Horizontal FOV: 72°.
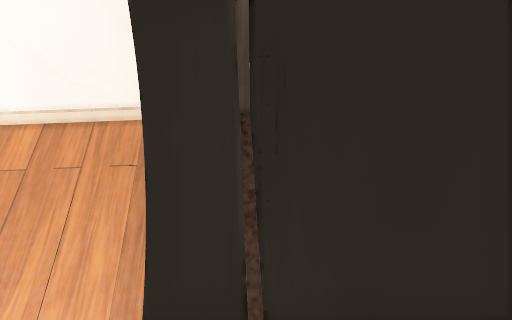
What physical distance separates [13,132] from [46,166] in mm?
349

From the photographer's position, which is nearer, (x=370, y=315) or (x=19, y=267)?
(x=370, y=315)

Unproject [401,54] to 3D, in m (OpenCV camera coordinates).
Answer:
(0.049, -0.035, 0.118)

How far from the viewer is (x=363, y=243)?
0.165 meters

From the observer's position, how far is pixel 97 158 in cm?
184.1

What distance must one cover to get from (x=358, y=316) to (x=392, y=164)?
0.297 feet

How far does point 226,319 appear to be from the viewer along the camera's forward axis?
8.2cm

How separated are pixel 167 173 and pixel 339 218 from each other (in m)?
0.191

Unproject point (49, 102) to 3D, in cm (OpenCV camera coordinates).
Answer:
(-111.0, -30.9, 189.5)

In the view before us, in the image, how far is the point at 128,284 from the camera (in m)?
1.456

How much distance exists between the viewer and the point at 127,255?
1.530 m

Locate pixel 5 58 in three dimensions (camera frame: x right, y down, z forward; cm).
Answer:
(-118.0, -47.8, 166.0)

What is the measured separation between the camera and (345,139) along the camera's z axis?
0.186 m

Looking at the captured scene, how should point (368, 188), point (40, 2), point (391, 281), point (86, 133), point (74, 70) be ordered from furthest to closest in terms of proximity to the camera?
point (86, 133) → point (74, 70) → point (40, 2) → point (368, 188) → point (391, 281)

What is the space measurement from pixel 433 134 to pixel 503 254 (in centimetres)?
3.7

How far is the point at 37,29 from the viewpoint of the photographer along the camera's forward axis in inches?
61.08

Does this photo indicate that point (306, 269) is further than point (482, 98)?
Yes

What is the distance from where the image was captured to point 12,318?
4.514 ft

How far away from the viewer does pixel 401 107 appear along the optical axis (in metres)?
0.120

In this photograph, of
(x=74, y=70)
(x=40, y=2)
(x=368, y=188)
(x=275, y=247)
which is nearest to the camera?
(x=368, y=188)

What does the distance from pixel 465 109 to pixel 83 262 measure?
5.545 ft

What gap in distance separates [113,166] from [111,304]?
2.278ft

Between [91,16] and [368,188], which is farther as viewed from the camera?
[91,16]
